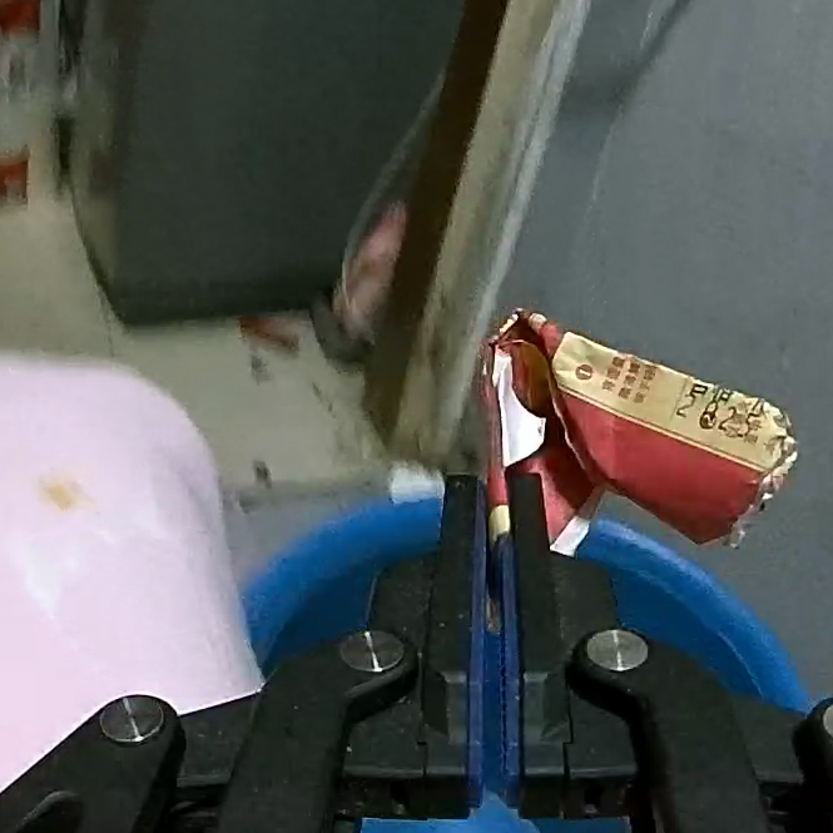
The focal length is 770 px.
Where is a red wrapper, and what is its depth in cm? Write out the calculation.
Position in the image: (585, 415)
Endpoints: (486, 412), (751, 513)
Span in pixels = √((751 − 486)² + (513 − 412)²) = 284 px
Real span ≈ 4.8 cm
Distance from the camera = focal length × real span ÷ span in pixels = 770 × 4.8 ÷ 284 = 13.0 cm
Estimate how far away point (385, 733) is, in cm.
7.1
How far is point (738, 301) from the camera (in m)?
0.737
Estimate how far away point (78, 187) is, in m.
1.307
